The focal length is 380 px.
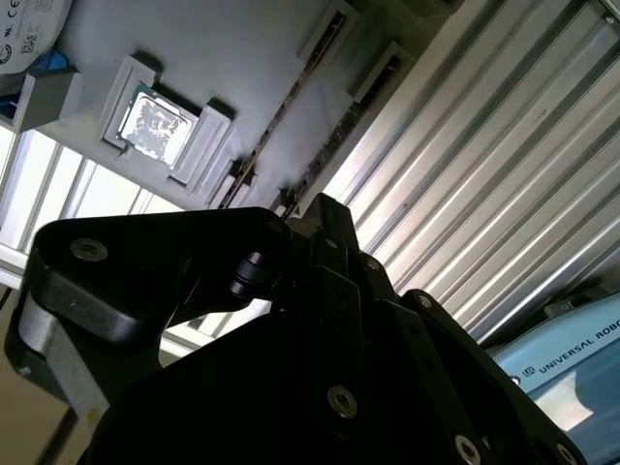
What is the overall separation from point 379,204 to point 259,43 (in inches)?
5.10

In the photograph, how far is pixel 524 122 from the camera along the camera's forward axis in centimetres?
24.7

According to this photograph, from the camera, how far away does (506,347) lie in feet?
0.99

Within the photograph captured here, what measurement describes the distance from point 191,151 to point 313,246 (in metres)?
0.15

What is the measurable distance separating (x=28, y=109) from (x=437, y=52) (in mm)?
225

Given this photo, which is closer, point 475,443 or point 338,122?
point 475,443

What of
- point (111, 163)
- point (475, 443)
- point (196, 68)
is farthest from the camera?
point (111, 163)

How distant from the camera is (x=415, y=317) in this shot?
3.82 inches

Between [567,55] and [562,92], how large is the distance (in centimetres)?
2.1

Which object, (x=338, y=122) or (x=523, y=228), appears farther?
(x=523, y=228)

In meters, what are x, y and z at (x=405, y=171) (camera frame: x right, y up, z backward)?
(0.065, 0.041, -0.260)

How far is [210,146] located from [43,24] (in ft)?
0.32

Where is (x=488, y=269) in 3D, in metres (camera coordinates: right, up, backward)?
(0.142, -0.030, -0.301)

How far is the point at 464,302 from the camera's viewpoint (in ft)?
1.03

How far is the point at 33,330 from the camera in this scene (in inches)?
2.92

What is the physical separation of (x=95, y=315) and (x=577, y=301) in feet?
1.13

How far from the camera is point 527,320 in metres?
0.33

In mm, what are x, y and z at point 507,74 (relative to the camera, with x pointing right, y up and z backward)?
(121, 97, -232)

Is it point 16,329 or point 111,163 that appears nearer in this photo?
point 16,329

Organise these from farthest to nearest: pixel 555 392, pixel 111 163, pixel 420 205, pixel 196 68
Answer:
pixel 555 392, pixel 420 205, pixel 111 163, pixel 196 68

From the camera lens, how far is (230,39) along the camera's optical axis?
0.695ft

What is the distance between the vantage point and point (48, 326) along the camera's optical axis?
72 millimetres

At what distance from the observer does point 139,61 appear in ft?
0.68
